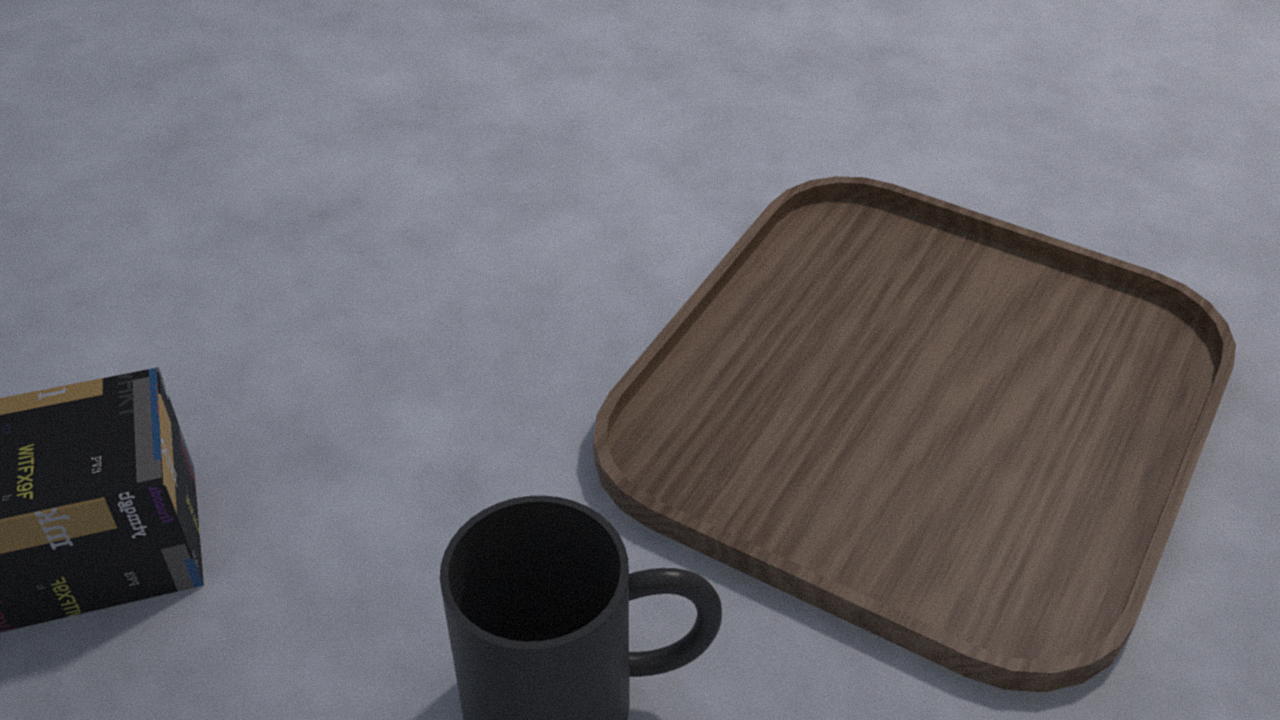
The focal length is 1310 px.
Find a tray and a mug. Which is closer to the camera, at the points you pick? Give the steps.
Tray: pixel (926, 427), depth ≈ 64.7 cm
Mug: pixel (549, 595), depth ≈ 53.9 cm
Depths: 53.9 < 64.7
Closer: mug
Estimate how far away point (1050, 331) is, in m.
0.697
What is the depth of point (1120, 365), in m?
0.678
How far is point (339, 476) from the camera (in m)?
0.627
